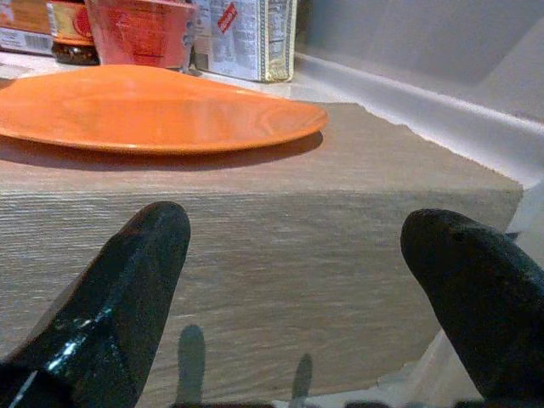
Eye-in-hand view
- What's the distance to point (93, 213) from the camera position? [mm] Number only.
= 151
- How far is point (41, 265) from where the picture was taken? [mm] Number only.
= 156
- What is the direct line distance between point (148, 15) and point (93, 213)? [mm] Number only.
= 310
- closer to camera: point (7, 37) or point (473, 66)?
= point (473, 66)
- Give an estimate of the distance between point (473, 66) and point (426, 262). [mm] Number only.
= 263
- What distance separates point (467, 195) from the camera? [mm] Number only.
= 211
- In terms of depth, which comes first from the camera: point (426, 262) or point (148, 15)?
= point (426, 262)
